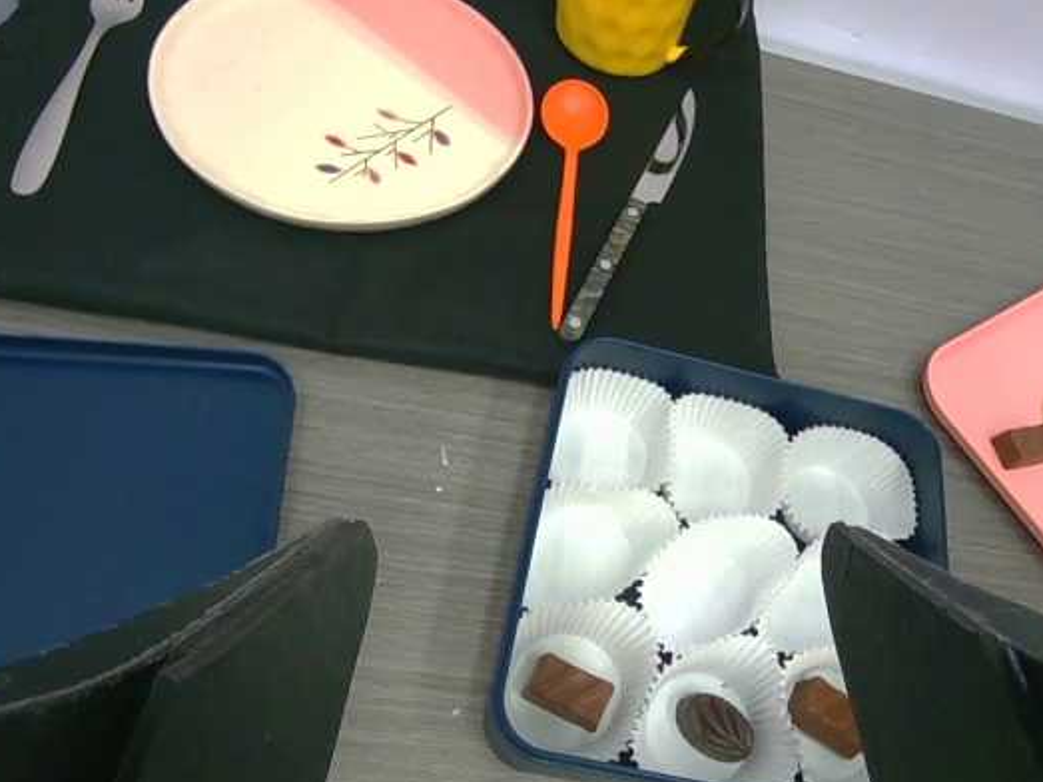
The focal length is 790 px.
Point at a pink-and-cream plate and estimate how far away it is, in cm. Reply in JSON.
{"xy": [336, 94], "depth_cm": 44.4}
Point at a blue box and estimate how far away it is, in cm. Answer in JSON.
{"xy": [796, 403], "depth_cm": 38.4}
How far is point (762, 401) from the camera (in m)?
0.39
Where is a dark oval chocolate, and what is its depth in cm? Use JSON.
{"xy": [712, 723], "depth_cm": 33.0}
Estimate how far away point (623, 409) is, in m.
0.39
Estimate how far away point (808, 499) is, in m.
0.38
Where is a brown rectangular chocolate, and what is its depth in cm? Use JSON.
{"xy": [565, 691], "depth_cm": 32.3}
